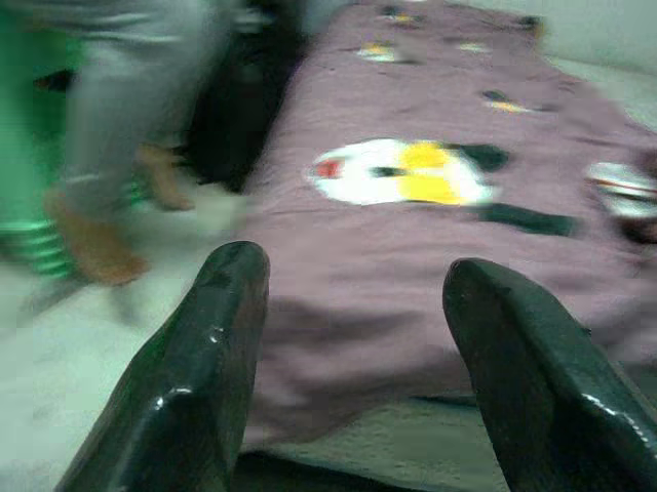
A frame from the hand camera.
(1) Does the camera see the spot at pixel column 389, row 327 at a greater distance than the spot at pixel column 419, row 463?
a: No b: Yes
Solution: a: No
(2) Tell me the distance from the camera to the spot at pixel column 292, row 201.
a: 38.9 cm b: 70.2 cm
Solution: a: 38.9 cm
(3) the depth at the spot at pixel column 90, row 59?
a: 60.9 cm b: 37.7 cm c: 98.3 cm d: 23.3 cm
Solution: a: 60.9 cm
(4) Is it the spot at pixel column 296, row 157 or the spot at pixel column 368, row 364 that's closer to the camera?
a: the spot at pixel column 296, row 157 b: the spot at pixel column 368, row 364
Solution: b: the spot at pixel column 368, row 364
(5) The spot at pixel column 476, row 71 — depth?
a: 94.4 cm b: 166.6 cm c: 294.2 cm d: 519.4 cm
Solution: a: 94.4 cm
